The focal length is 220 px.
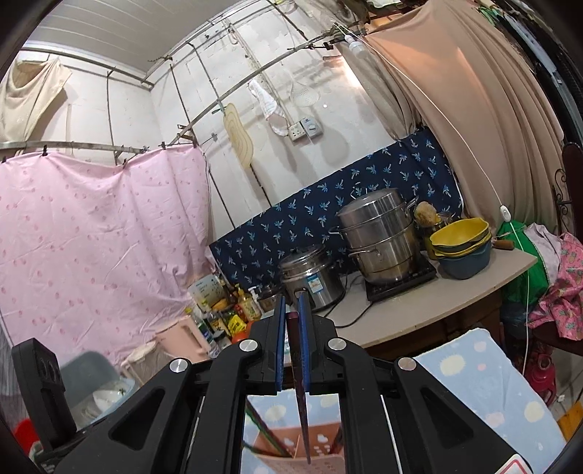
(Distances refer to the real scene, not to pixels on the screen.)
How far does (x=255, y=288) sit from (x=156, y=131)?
1.446 metres

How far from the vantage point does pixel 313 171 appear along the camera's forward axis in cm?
122.6

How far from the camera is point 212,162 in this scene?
1.366 meters

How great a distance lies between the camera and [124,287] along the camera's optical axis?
73.6 centimetres

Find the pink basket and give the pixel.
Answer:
[321, 443]

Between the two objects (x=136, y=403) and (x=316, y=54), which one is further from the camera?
(x=316, y=54)

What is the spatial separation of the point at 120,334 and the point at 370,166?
1349 mm

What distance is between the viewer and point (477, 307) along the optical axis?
1.917 ft

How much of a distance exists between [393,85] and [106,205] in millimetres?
1502

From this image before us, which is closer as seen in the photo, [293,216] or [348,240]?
[348,240]

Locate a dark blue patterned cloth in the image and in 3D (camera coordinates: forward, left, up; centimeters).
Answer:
[328,212], at (113.3, -18.0, 16.9)

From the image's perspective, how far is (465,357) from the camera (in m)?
0.353

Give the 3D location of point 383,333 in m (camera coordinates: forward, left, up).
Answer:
(0.599, -0.268, -0.261)

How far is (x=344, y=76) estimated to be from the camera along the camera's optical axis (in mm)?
1056

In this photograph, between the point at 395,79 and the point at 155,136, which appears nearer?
the point at 395,79

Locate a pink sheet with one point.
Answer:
(91,237)

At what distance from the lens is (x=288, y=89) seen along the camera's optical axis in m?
1.149

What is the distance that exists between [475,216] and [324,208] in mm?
779

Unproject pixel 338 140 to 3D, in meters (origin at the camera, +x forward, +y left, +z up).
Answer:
(1.156, -0.256, 0.584)

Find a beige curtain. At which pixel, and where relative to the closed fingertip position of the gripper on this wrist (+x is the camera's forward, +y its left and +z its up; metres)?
(456, 91), offset (0.531, -0.765, 0.757)

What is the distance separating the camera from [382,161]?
1.011 meters
